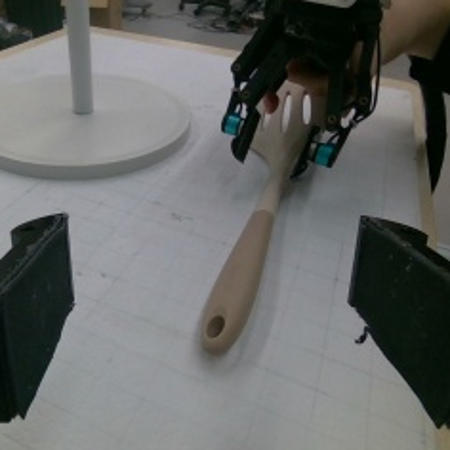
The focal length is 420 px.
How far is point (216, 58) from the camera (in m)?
0.584
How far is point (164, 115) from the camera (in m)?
0.399
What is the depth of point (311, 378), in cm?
19.9
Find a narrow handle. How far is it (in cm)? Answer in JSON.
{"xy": [229, 306], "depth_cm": 21.1}
